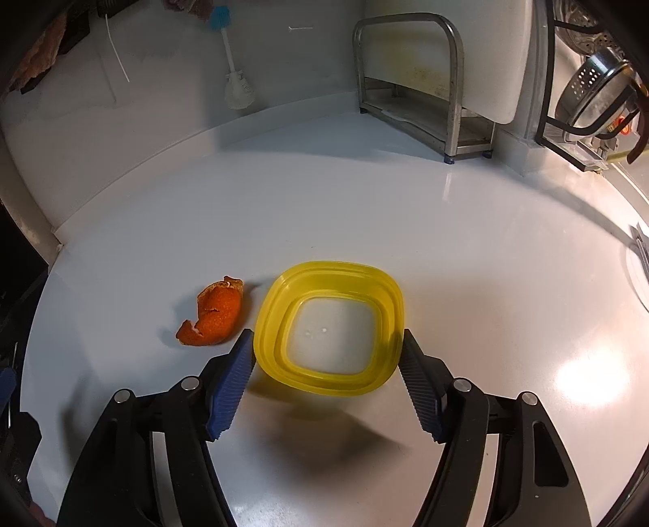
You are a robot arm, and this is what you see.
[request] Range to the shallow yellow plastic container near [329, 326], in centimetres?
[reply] 14 cm
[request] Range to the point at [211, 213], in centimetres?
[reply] 23 cm
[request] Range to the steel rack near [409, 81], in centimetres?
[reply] 22 cm
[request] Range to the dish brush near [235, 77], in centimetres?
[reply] 26 cm
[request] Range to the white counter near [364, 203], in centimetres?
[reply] 20 cm
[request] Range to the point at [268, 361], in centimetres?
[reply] 12 cm
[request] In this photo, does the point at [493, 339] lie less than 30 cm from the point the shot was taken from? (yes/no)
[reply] yes
